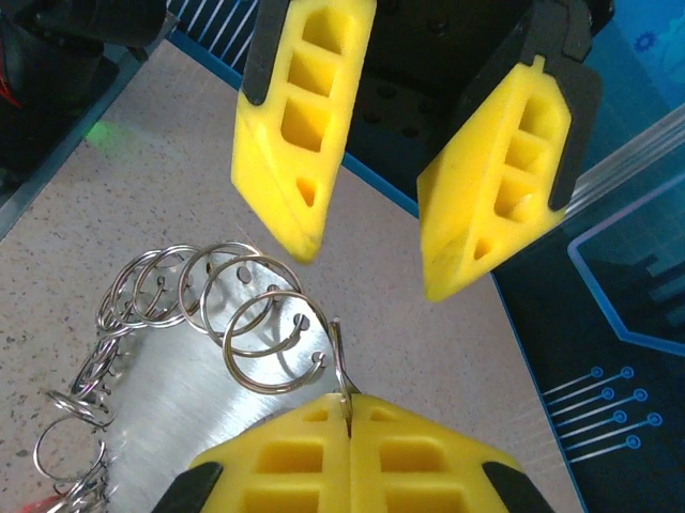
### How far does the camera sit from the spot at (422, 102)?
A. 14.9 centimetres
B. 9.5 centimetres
A. 14.9 centimetres

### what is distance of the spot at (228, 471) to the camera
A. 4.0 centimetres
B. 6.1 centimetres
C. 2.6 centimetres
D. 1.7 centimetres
B. 6.1 centimetres

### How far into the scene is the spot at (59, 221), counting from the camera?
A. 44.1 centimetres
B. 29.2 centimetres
B. 29.2 centimetres

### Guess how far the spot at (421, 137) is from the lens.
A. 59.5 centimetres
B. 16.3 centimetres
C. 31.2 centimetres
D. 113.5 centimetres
B. 16.3 centimetres

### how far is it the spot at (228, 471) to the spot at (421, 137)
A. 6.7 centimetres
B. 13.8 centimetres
B. 13.8 centimetres

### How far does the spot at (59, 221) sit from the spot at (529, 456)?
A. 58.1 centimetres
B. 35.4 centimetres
A. 58.1 centimetres

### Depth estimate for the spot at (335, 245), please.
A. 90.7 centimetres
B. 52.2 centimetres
B. 52.2 centimetres

